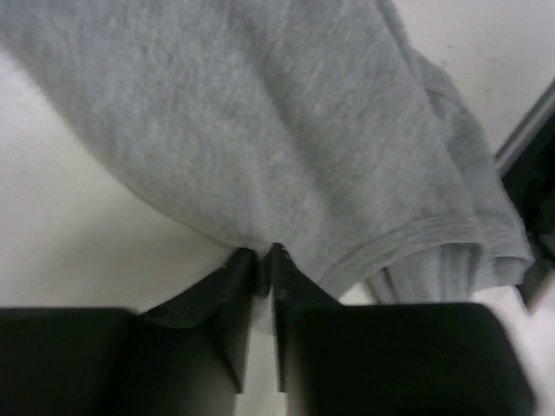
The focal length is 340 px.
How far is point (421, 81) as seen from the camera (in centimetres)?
17.3

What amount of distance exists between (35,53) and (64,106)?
0.056ft

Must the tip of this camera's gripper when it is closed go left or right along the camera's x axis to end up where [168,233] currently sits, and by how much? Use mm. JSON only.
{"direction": "left", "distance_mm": 37}

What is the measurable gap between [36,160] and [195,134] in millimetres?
55

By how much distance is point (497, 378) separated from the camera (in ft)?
0.10

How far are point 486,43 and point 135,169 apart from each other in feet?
0.70

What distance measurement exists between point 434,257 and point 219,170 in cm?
12.9

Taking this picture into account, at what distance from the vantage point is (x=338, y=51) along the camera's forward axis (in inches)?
5.87

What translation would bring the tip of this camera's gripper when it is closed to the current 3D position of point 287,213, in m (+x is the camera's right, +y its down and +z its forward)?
(0.012, -0.016, 0.006)

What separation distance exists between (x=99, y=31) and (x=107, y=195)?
5.7cm

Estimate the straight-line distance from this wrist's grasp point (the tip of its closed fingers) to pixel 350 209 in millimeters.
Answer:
50

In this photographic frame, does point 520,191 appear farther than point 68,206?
Yes

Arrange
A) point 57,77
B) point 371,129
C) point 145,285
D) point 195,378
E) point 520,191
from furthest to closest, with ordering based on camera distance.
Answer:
point 520,191
point 371,129
point 145,285
point 57,77
point 195,378

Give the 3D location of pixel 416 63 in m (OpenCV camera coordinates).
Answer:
(0.074, -0.076, 0.171)

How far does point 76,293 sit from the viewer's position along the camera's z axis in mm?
126

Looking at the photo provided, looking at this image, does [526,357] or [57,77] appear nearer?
[57,77]

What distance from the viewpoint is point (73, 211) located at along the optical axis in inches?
4.78

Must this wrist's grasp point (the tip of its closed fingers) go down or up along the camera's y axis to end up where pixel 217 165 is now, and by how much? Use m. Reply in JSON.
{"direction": "up", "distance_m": 0.036}

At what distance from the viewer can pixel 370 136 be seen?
6.30 inches

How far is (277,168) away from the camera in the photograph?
0.15m

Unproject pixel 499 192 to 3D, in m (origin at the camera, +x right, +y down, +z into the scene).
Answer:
(0.141, -0.012, 0.206)

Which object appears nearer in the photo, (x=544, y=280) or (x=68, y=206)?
(x=68, y=206)

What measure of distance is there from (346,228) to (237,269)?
76 millimetres

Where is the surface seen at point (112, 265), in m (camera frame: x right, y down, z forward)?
(-0.062, 0.020, 0.130)

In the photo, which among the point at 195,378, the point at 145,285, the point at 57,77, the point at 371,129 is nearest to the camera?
the point at 195,378

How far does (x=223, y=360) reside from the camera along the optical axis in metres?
0.08

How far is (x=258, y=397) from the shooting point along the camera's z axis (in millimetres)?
172
